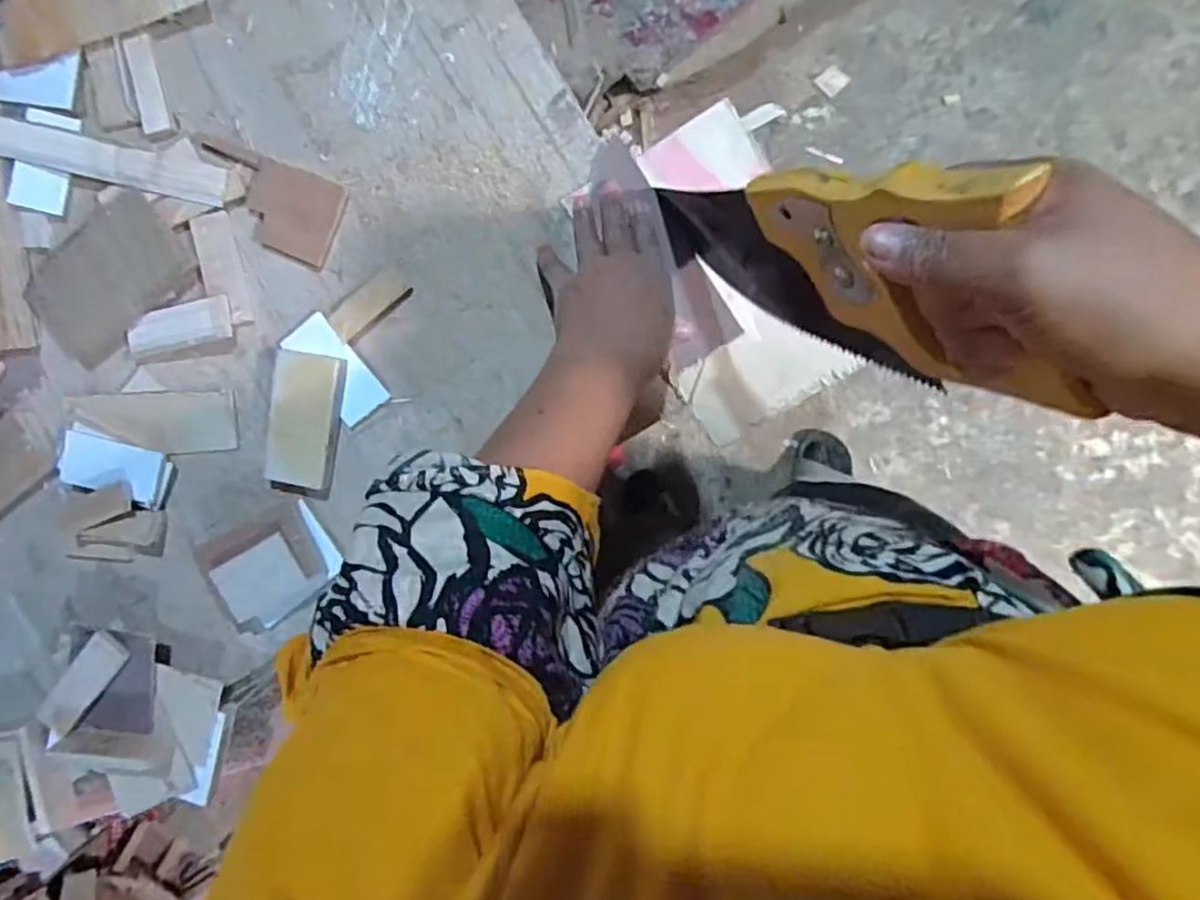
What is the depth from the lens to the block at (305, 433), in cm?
54.0
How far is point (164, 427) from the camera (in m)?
0.557
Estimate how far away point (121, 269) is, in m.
0.542
